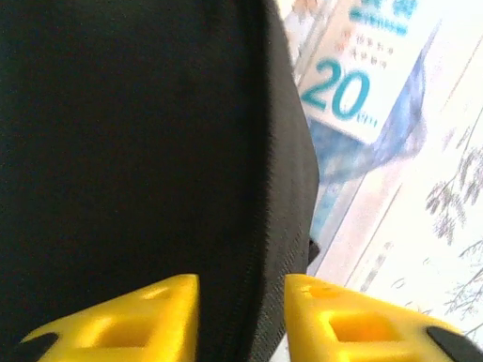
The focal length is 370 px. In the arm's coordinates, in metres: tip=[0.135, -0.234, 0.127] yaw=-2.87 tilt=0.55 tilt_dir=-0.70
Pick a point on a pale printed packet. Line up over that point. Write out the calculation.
Pale printed packet: at (372, 72)
Going straight down, the gripper lands at: (308, 217)
Error right in the picture ≈ 0.035 m
Error up in the picture ≈ 0.076 m
Picture right, in the arm's axes = (cos(yaw), sin(yaw)) = (cos(-2.87), sin(-2.87)) = (-0.963, -0.268)
Picture up, in the arm's axes = (-sin(yaw), cos(yaw)) = (0.268, -0.963)
Move = error right · picture right + error up · picture up = 0.035 · (-0.963, -0.268) + 0.076 · (0.268, -0.963) = (-0.013, -0.083) m
Target = tip + move = (0.135, -0.234) + (-0.013, -0.083) = (0.122, -0.317) m
Length of the move = √((-0.013)² + (-0.083)²) = 0.084 m
Lined up already (within 0.02 m)? 0.084 ≥ 0.02, so no
